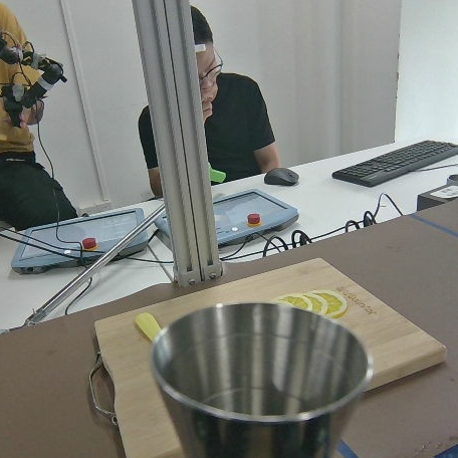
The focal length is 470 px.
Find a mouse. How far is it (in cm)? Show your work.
Location: (280, 176)
Edge pixels: (264, 176), (298, 176)
Apparent size = 298 - 264 = 34 px
Actual size ≈ 9.9 cm
Distance = focal length * actual size / apparent size = 470 * 9.9 / 34 = 136.9 cm
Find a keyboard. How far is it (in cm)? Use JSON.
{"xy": [370, 173], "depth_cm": 131.1}
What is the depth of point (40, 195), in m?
1.368
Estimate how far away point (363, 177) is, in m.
1.285
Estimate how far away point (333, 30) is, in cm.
240.9
